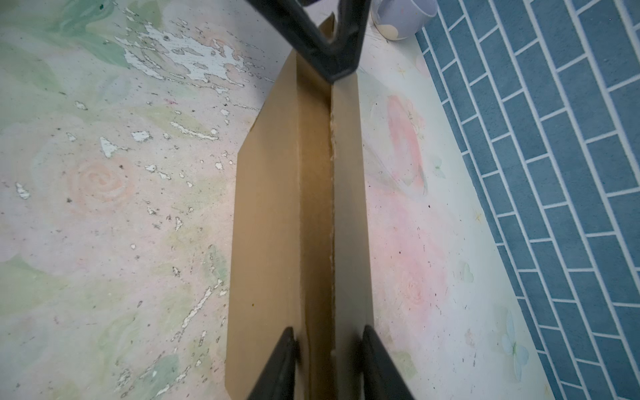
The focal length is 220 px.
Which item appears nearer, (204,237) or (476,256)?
(204,237)

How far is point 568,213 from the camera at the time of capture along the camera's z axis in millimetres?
430

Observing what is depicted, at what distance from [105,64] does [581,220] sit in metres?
0.716

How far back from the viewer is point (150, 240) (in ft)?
0.604

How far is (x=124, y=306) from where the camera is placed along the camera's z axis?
16.8 cm

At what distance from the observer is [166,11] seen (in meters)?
0.232

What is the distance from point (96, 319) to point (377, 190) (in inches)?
12.57

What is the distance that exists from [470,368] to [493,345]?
0.092 m

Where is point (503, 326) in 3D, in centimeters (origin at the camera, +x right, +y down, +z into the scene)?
(35.8, 22.1, 45.3)

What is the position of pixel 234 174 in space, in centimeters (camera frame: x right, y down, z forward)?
(-9.4, -3.3, 23.2)

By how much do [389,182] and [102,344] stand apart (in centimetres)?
35.4

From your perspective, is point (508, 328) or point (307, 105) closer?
point (307, 105)

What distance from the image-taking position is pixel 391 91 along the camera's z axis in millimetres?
421

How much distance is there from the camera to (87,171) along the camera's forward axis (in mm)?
173

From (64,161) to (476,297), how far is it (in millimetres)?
575

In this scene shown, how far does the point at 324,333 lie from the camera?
3.28 inches

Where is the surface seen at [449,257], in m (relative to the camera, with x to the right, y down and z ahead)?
(0.223, 0.081, 0.405)

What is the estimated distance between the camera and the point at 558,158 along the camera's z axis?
420mm

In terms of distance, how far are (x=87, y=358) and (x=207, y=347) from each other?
0.074 metres

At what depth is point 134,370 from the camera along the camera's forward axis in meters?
0.163

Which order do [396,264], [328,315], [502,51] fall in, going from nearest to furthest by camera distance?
[328,315]
[396,264]
[502,51]

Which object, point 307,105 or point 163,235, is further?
point 163,235

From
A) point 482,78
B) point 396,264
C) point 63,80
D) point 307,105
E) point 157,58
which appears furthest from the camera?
point 482,78
